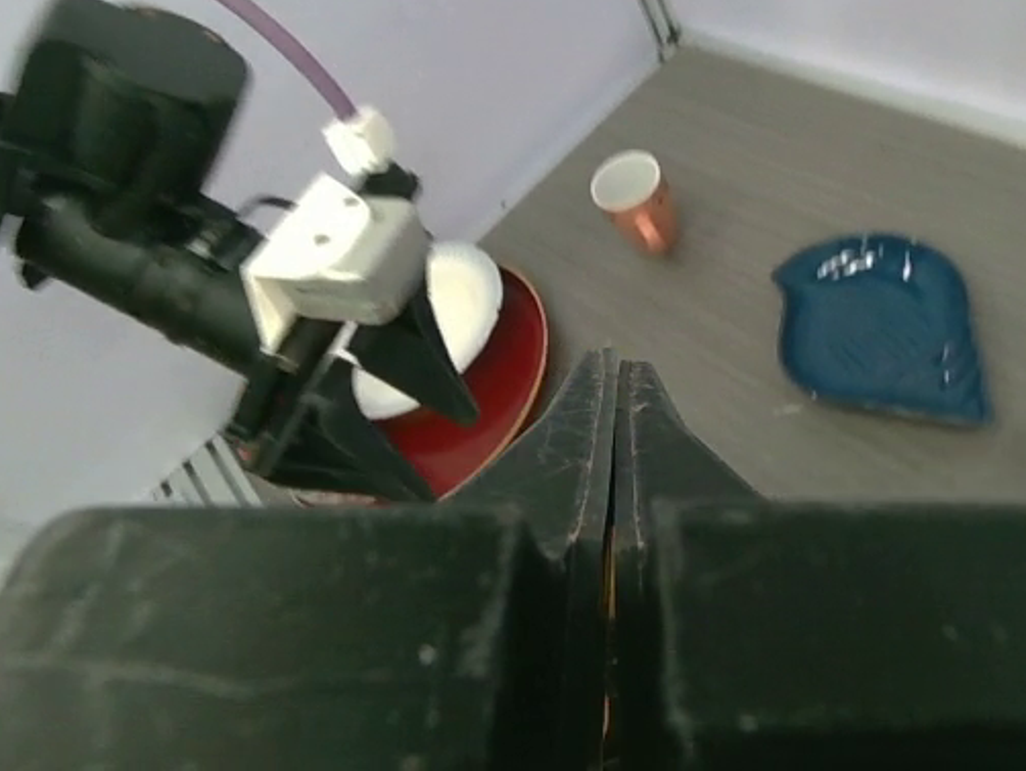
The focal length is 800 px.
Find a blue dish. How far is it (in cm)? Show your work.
Location: (875, 336)
Endpoints: (780, 340), (971, 325)
Span in pixels = sqrt((971 - 780)**2 + (340 - 325)**2) = 192 px
Real span ~ 14.6 cm
Distance from the camera = focal length * real span / span in pixels = 800 * 14.6 / 192 = 60.8 cm
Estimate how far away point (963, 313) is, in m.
0.607
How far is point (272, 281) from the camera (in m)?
0.276
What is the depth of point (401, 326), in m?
0.381
